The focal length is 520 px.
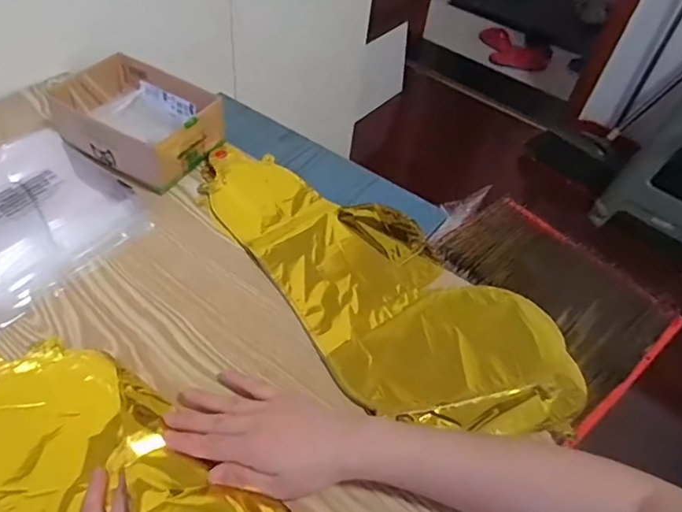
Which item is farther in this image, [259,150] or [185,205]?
[259,150]

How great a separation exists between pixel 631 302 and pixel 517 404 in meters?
0.592

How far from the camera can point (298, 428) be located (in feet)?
1.302

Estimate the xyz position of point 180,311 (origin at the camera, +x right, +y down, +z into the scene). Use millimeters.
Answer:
(-160, 55, 501)

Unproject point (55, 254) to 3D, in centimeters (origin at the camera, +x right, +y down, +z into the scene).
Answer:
(-30.6, -0.1, 52.8)

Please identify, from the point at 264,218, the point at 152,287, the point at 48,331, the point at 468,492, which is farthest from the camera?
the point at 264,218

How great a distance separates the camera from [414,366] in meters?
0.481

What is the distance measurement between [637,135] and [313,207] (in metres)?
1.617

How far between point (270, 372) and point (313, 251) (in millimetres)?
147

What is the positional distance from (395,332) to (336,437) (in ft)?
0.444

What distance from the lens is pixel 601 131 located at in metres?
2.004

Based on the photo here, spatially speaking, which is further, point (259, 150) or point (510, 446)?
point (259, 150)

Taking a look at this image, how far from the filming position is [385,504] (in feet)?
1.329

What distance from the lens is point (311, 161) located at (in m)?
0.720

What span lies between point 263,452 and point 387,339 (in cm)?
16.5

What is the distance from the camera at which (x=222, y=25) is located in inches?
37.51

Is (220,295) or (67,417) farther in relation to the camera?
(220,295)

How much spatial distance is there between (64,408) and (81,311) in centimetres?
10.3

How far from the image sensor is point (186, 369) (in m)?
0.460

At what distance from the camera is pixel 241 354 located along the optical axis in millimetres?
477

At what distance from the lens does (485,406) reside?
18.50 inches

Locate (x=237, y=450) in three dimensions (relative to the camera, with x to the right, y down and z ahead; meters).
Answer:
(-0.079, 0.148, 0.387)

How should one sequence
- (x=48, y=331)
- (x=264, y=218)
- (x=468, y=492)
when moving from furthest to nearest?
1. (x=264, y=218)
2. (x=48, y=331)
3. (x=468, y=492)
